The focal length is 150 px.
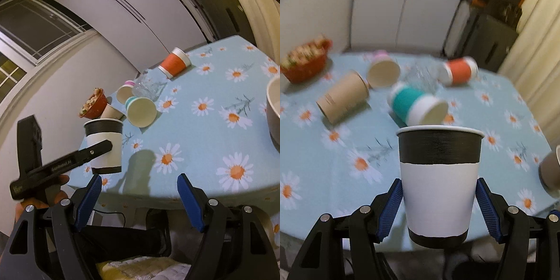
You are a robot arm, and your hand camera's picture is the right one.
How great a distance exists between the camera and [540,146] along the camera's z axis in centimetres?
31.2

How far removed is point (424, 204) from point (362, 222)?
43 mm

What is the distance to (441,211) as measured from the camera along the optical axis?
0.089m

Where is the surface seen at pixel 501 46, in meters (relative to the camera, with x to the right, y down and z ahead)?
(0.625, -0.766, 0.871)

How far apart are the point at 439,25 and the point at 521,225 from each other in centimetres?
163.8

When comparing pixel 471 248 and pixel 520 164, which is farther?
pixel 471 248

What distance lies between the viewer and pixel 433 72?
0.290 m

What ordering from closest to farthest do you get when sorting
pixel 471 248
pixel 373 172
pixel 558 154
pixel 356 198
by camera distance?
1. pixel 356 198
2. pixel 373 172
3. pixel 558 154
4. pixel 471 248

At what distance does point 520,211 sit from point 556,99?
96.8 cm

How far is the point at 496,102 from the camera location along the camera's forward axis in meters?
0.375

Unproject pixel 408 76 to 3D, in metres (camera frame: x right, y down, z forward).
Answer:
(-0.027, -0.126, 0.273)

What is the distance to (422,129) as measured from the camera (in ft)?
0.303

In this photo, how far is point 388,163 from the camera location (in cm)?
22.0

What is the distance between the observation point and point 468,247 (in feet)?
1.424

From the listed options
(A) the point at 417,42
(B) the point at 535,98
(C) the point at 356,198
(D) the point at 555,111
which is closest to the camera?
(C) the point at 356,198

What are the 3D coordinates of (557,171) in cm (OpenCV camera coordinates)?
(27.9, 6.5, 19.6)

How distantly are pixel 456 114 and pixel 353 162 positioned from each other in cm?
22.6

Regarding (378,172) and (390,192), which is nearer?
(390,192)

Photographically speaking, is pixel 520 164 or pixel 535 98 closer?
pixel 520 164

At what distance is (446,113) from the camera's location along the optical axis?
0.246 m

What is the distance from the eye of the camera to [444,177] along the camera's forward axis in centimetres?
8.9

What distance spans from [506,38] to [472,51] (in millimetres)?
316

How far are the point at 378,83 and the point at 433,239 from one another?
0.298 metres
